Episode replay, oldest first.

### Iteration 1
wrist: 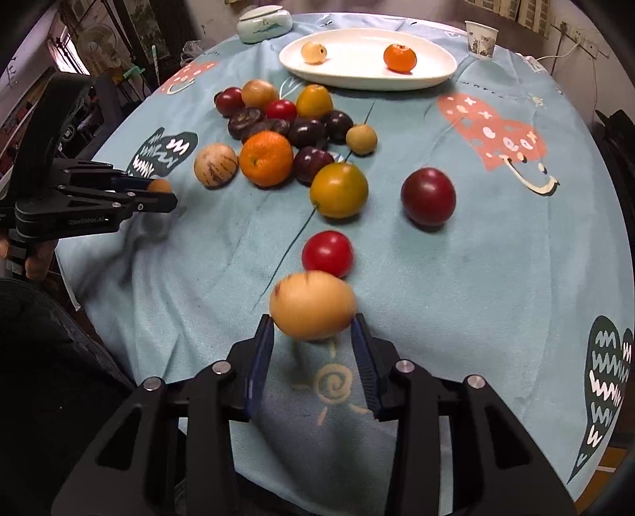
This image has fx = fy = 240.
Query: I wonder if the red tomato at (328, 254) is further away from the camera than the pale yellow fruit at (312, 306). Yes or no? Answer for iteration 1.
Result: Yes.
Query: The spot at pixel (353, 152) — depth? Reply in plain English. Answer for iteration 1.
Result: Close to 7.9 in.

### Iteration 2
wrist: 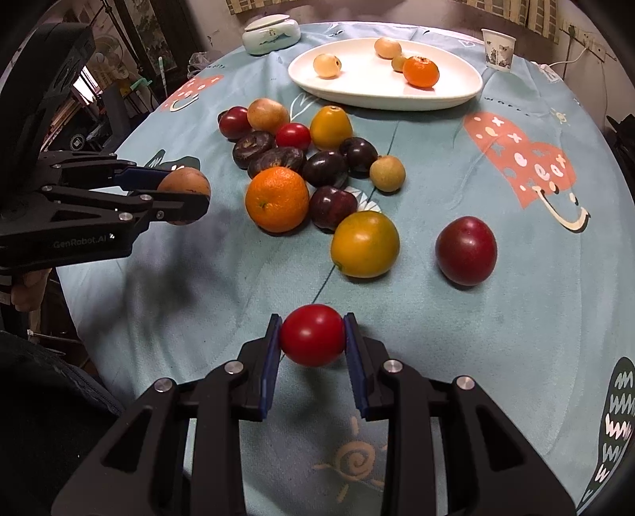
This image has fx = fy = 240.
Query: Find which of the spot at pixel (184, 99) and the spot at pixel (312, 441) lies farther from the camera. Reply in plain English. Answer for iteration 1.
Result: I think the spot at pixel (184, 99).
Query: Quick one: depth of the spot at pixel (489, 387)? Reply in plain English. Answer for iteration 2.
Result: The depth is 4.0 in.
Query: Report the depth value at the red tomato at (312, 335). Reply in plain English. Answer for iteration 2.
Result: Close to 4.0 in.
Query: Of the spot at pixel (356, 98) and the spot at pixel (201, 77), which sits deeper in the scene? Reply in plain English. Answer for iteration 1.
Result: It would be the spot at pixel (201, 77).
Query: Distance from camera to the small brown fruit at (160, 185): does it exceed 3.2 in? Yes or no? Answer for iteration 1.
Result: Yes.
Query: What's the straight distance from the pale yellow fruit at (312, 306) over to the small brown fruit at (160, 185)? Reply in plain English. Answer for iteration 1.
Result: It comes to 6.9 in.
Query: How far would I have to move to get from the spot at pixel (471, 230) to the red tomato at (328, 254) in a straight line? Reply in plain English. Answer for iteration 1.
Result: Straight line: 4.4 in.
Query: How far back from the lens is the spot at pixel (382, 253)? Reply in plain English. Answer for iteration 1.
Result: That's 6.3 in.
